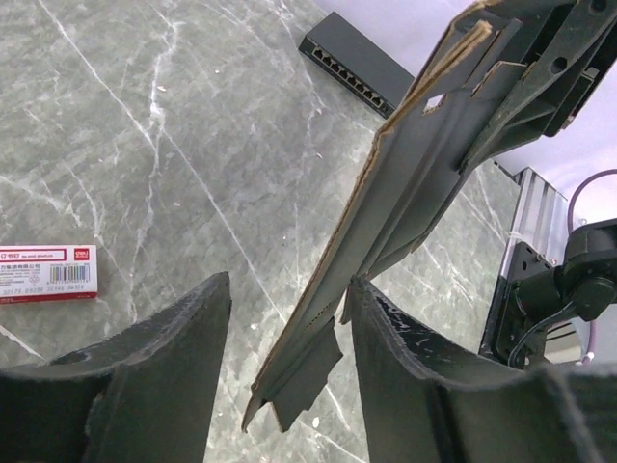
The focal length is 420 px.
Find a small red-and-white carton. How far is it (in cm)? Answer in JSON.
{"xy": [41, 273], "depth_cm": 29.2}
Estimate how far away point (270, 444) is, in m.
0.32
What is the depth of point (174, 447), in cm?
8.4
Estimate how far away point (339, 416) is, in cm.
35.9
